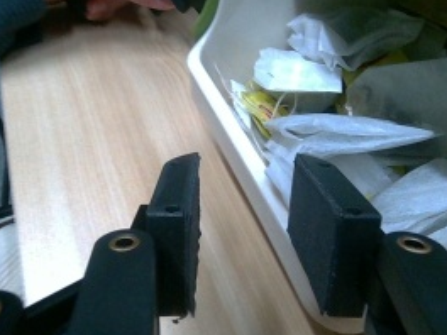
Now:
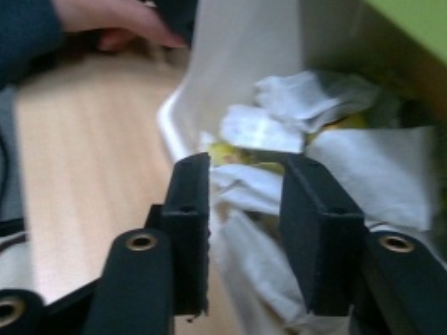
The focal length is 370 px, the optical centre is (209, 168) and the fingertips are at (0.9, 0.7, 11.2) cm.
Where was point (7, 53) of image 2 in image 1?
out of view
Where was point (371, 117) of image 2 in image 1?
[414, 53]
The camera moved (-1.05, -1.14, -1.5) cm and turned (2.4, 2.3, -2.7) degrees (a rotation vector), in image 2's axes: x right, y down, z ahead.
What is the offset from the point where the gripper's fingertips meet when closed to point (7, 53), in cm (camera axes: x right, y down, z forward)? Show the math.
In image 1: out of view, so can't triangulate
Depth ~ 24.2 cm
Right of the camera = (x - centre x) * depth / focal length = (7 - 209) * 24.2 / 370 = -13.2 cm
Down from the camera = (y - centre y) * depth / focal length = (53 - 168) * 24.2 / 370 = -7.5 cm
From the fingertips = (right, down, depth) - fingertips = (-13.2, -7.5, 24.2) - (0.9, 0.7, 11.2) = (-14.1, -8.2, 13.0) cm
Is that point where the fingertips would close? no
